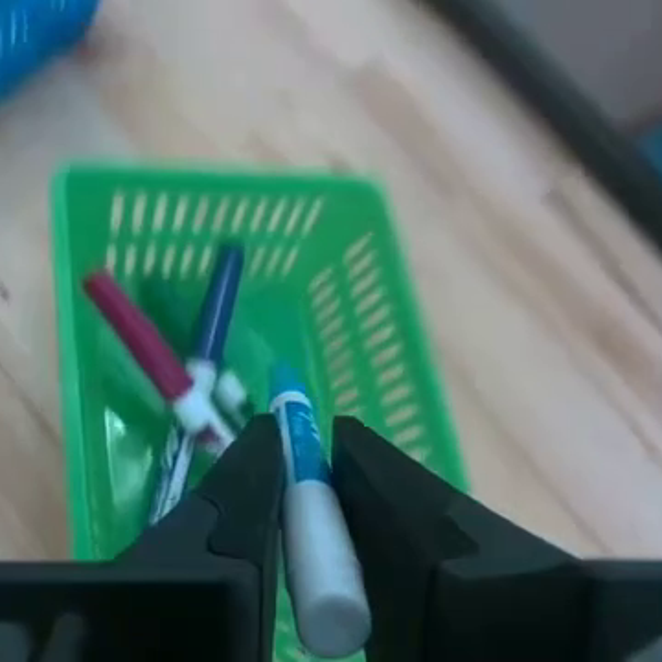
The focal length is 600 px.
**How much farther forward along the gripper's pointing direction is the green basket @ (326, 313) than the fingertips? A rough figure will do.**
about 13cm

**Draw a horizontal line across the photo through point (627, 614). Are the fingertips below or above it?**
above

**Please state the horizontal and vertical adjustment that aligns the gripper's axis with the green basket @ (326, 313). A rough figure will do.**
right: 2cm / down: 2cm

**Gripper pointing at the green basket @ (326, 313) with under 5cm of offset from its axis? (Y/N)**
Y

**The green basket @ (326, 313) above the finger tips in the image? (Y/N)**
Y

